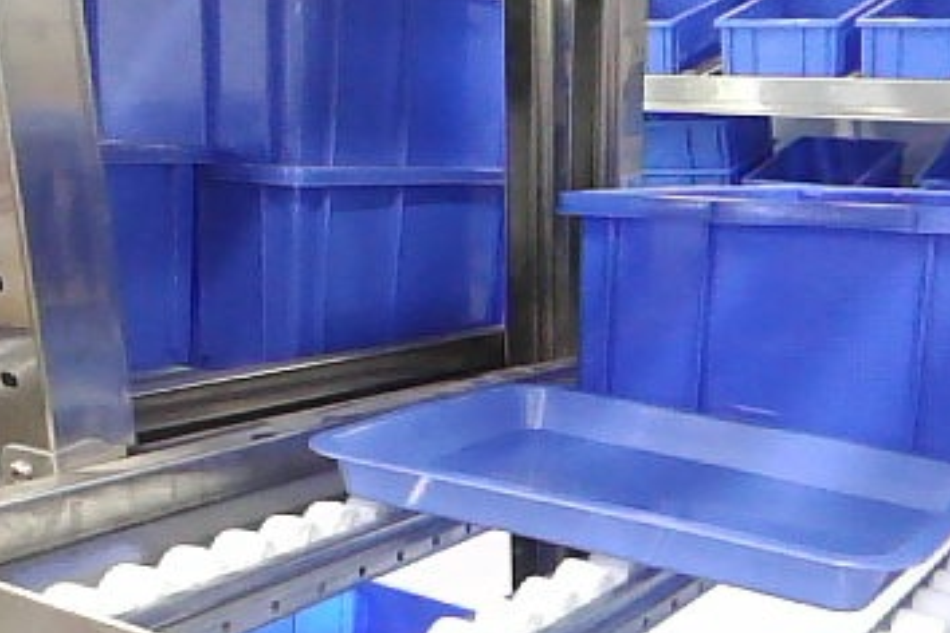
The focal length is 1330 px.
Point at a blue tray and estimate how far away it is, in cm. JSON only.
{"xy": [669, 489], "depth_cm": 75.9}
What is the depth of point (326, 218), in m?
0.982
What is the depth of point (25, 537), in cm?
63.7
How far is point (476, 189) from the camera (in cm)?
109.8
